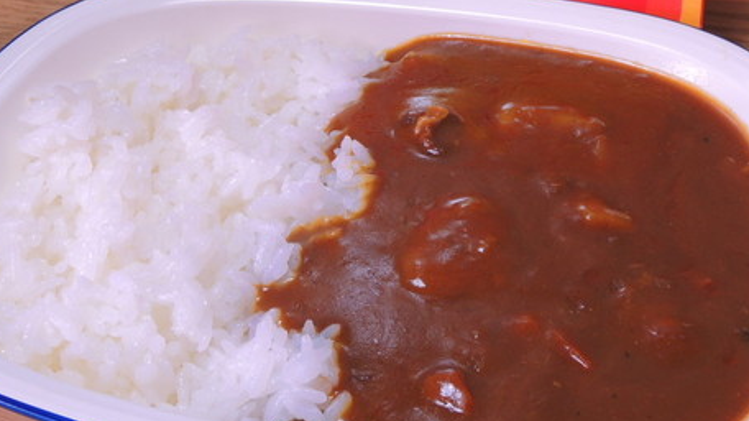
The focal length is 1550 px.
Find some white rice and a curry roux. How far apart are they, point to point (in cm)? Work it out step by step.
White rice: pixel (174, 226), depth ≈ 37.7 cm
Curry roux: pixel (547, 263), depth ≈ 35.0 cm
Offset across the image ≈ 8.6 cm
Depth offset = 37.7 − 35.0 = 2.7 cm
Distance = √(offset across the image² + depth offset²) = √(8.6² + 2.7²) = 9.0 cm
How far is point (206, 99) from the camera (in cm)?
41.7
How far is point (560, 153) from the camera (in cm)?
37.7
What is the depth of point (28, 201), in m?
0.379
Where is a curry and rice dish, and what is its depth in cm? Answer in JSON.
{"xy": [395, 247], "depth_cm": 35.8}
